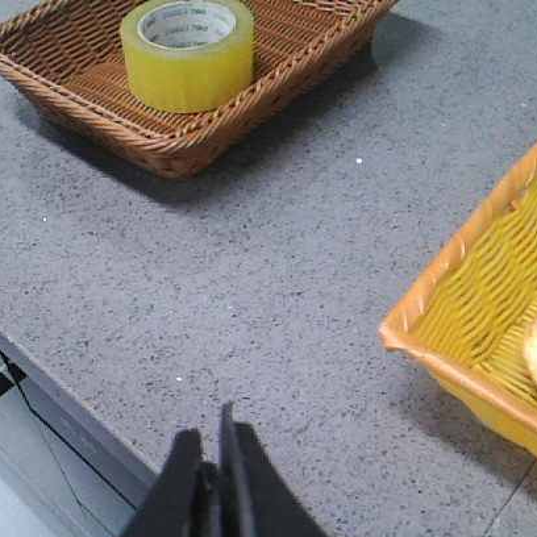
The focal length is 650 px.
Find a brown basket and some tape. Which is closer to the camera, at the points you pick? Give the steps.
Brown basket: pixel (57, 51), depth: about 58.2 cm
Tape: pixel (162, 51), depth: about 50.9 cm
Comparison: 50.9 < 58.2
Closer to the camera: tape
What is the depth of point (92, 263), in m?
0.454
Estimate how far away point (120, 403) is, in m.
0.378
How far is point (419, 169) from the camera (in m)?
0.497
